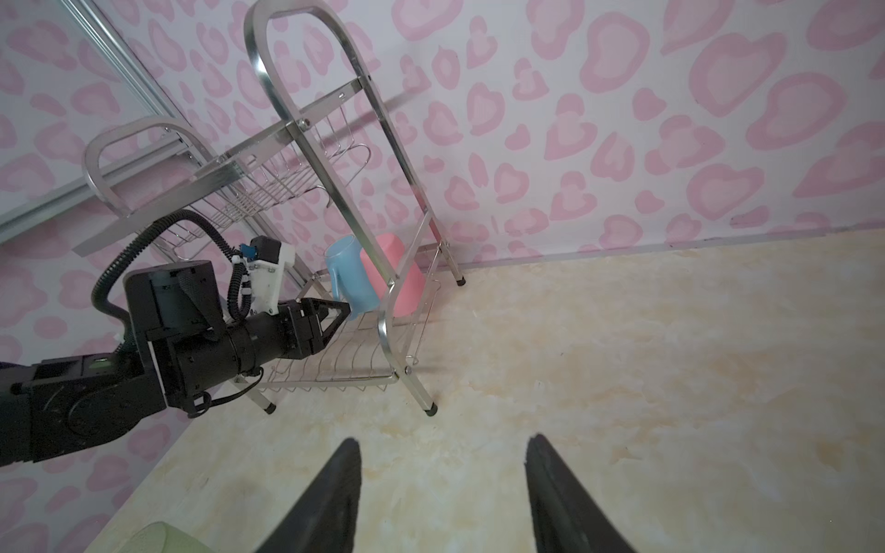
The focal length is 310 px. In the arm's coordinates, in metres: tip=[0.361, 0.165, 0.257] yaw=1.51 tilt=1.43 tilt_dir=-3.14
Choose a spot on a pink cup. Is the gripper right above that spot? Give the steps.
Pink cup: pixel (416, 281)
Going straight down, the gripper lands: below the picture
Error right in the picture ~ -0.105 m
Error up in the picture ~ 0.335 m
Picture right, in the arm's axes = (cos(yaw), sin(yaw)) = (cos(1.51), sin(1.51)) = (0.061, 0.998)
Picture up, in the arm's axes = (-sin(yaw), cos(yaw)) = (-0.998, 0.061)
Move = error right * picture right + error up * picture up = -0.105 * (0.061, 0.998) + 0.335 * (-0.998, 0.061) = (-0.341, -0.084) m
Goal = tip + move = (0.361, 0.165) + (-0.341, -0.084) = (0.020, 0.081) m
Length of the move = sqrt((-0.341)**2 + (-0.084)**2) = 0.351 m
Lined up (within 0.02 m)? 0.351 >= 0.02, so no
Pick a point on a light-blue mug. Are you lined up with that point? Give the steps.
Light-blue mug: pixel (351, 285)
Going straight down, the gripper lands: below the picture
Error right in the picture ~ -0.204 m
Error up in the picture ~ 0.346 m
Picture right, in the arm's axes = (cos(yaw), sin(yaw)) = (cos(1.51), sin(1.51)) = (0.061, 0.998)
Picture up, in the arm's axes = (-sin(yaw), cos(yaw)) = (-0.998, 0.061)
Move = error right * picture right + error up * picture up = -0.204 * (0.061, 0.998) + 0.346 * (-0.998, 0.061) = (-0.358, -0.182) m
Goal = tip + move = (0.361, 0.165) + (-0.358, -0.182) = (0.003, -0.017) m
Length of the move = sqrt((-0.358)**2 + (-0.182)**2) = 0.402 m
Lined up (within 0.02 m)? 0.402 >= 0.02, so no
